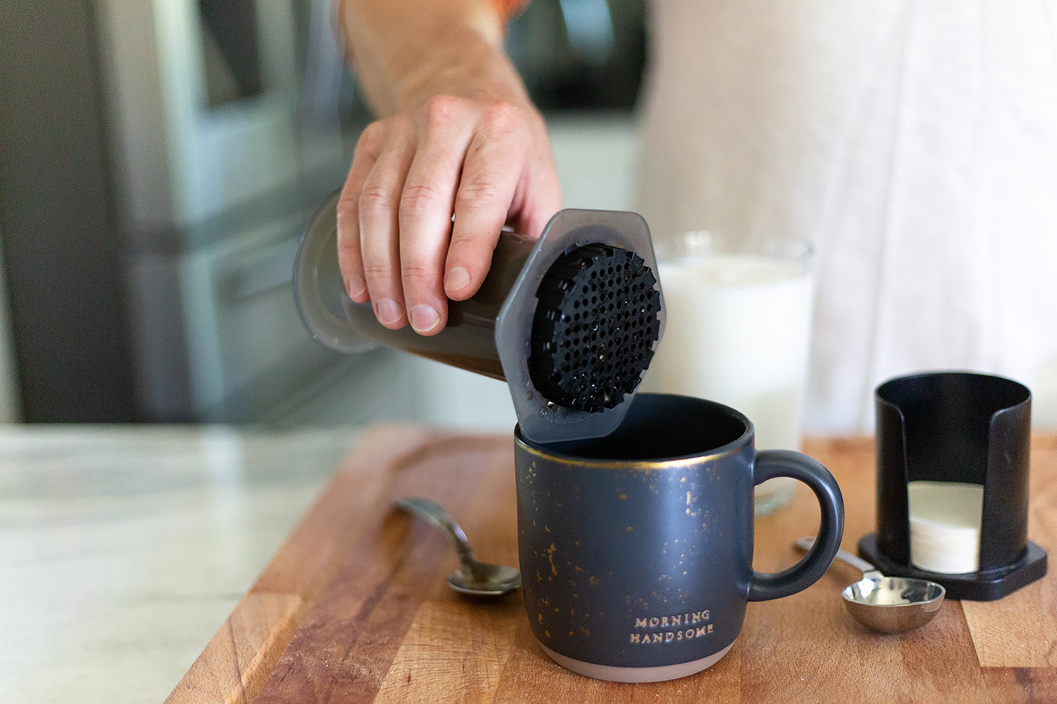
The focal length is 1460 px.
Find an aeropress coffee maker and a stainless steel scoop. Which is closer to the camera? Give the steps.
Aeropress coffee maker: pixel (522, 316), depth ~ 55.6 cm
Stainless steel scoop: pixel (886, 596), depth ~ 62.8 cm
Compare the depths: 55.6 < 62.8
Closer: aeropress coffee maker
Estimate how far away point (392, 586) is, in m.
0.68
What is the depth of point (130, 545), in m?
0.78
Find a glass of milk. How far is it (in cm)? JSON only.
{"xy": [738, 335], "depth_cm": 72.9}
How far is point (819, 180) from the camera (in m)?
0.93
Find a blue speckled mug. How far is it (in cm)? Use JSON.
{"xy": [654, 539], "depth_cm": 55.4}
